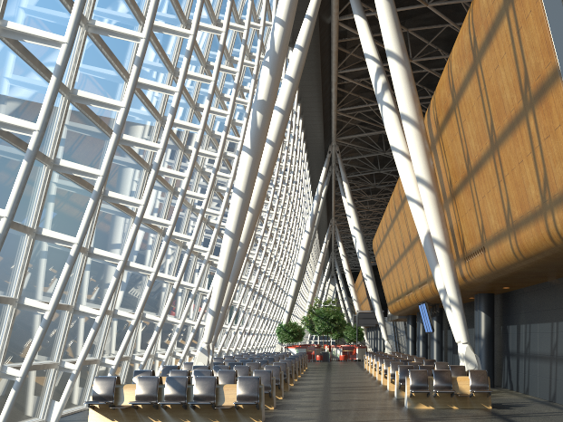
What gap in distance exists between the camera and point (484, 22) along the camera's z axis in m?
14.6

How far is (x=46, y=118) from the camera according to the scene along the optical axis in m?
10.2

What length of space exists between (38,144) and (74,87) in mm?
3474

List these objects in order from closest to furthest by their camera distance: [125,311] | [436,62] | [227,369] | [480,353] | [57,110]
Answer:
1. [57,110]
2. [125,311]
3. [227,369]
4. [480,353]
5. [436,62]

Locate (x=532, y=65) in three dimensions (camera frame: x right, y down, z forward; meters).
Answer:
(3.82, -2.18, 12.47)

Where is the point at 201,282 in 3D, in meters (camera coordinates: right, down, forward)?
(-2.83, 2.56, 28.46)

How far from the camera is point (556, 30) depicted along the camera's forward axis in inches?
453

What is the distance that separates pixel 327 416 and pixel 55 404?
17.4 ft

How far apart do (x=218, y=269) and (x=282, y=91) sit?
6769 mm

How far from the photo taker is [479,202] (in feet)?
59.4

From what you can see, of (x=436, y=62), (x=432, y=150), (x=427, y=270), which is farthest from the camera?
(x=436, y=62)

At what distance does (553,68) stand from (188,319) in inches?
720

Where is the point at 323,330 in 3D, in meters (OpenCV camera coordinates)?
(2.84, 8.17, 54.09)

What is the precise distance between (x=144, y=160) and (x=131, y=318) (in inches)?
137

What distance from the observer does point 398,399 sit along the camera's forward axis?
2001 centimetres

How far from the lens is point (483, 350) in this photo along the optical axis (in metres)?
25.0

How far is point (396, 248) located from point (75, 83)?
85.0 feet

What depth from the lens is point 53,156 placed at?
1290 cm

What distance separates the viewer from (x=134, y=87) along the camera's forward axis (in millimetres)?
13006

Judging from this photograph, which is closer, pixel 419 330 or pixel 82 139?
pixel 82 139

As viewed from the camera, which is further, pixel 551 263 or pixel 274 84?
pixel 274 84

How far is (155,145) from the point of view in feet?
51.4

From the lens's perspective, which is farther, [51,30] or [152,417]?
[152,417]
